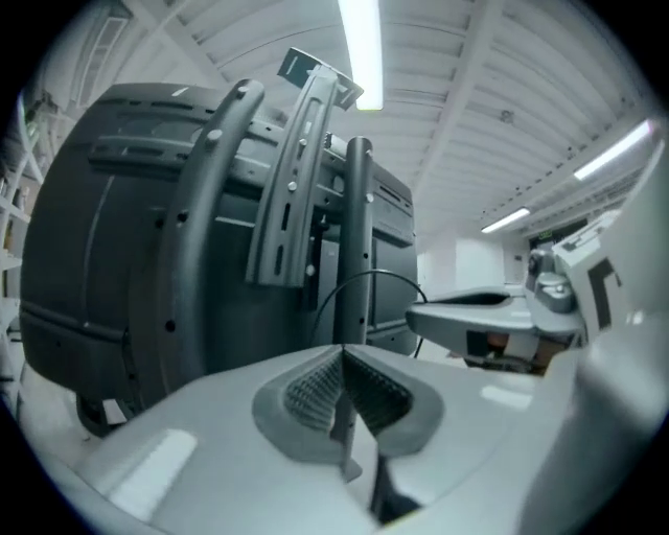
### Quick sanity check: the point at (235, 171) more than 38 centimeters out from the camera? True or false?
false

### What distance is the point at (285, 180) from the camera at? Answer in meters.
The depth is 0.202 meters.

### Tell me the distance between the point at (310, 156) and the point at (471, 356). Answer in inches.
12.3 inches

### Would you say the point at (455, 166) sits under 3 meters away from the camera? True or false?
true

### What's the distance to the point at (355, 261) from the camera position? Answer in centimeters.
Approximately 21.5 centimeters.

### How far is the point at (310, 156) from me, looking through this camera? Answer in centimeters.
It's about 22.5 centimeters away.

